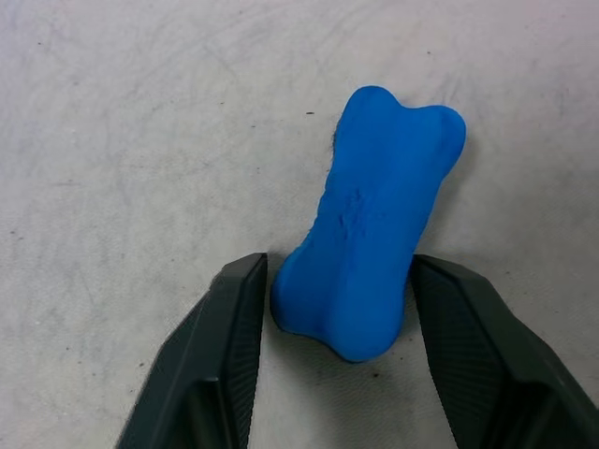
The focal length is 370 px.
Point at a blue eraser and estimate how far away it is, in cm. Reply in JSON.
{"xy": [340, 285], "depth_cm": 8.9}
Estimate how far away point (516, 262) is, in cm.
10.3
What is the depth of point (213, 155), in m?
0.12
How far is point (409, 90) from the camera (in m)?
0.12
